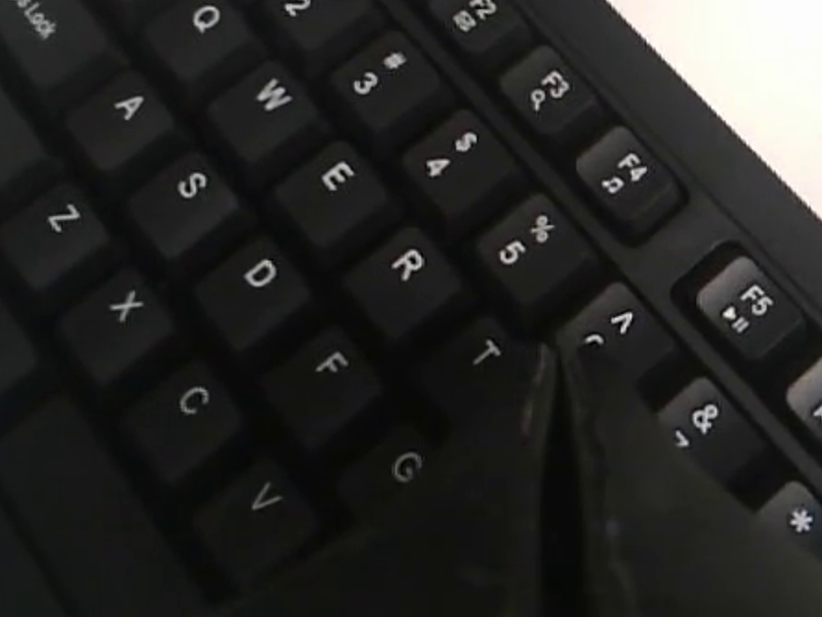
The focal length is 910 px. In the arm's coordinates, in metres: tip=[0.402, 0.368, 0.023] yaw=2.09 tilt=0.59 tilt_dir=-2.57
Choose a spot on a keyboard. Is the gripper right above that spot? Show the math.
Keyboard: pixel (311, 137)
Going straight down, the gripper lands at: (557, 453)
Gap right in the image: about -0.041 m
Gap up in the image: about 0.050 m
Image right, in the arm's axes = (cos(yaw), sin(yaw)) = (cos(2.09), sin(2.09)) = (-0.496, 0.868)
Image up, in the arm's axes = (-sin(yaw), cos(yaw)) = (-0.868, -0.496)
Move = gap right * image right + gap up * image up = -0.041 * (-0.496, 0.868) + 0.050 * (-0.868, -0.496) = (-0.023, -0.060) m
Target = tip + move = (0.402, 0.368) + (-0.023, -0.060) = (0.379, 0.308) m
Distance to move = sqrt((-0.023)^2 + (-0.060)^2) = 0.064 m
Lined up (within 0.02 m)? 0.064 >= 0.02, so no
